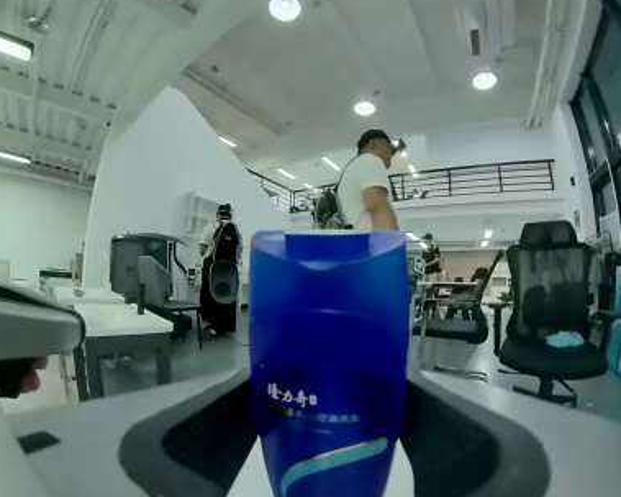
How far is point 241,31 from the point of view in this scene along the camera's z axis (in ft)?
12.884

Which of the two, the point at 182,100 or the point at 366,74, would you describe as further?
the point at 366,74

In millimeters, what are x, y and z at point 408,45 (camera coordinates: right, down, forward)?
(1866, -4050, 3829)

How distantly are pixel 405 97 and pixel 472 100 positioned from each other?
1.665 m

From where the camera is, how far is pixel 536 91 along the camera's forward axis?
324.7 centimetres

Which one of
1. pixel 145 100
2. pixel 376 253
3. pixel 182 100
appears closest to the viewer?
pixel 376 253

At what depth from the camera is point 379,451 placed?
69 mm

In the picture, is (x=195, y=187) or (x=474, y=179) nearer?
(x=195, y=187)

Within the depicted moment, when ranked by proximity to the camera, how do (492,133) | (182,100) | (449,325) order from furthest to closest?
(492,133), (182,100), (449,325)

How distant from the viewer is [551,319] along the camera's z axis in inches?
37.70

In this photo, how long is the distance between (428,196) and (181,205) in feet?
17.580

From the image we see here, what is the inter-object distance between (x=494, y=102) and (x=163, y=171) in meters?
6.936

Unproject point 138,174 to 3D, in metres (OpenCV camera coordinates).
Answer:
(-2.138, -0.897, 2.702)

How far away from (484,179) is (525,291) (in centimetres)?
500.4

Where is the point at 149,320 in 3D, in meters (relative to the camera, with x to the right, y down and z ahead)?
(-0.793, 0.352, 1.096)

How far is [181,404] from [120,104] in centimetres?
330.5

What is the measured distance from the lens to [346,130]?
6.550 meters

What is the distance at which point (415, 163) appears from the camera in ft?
19.657

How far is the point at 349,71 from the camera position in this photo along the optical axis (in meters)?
4.748

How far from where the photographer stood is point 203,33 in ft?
4.317

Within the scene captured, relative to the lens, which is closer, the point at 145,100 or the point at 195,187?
the point at 145,100

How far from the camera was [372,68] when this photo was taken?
14.949 ft

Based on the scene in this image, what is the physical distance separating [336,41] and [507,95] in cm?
410.7
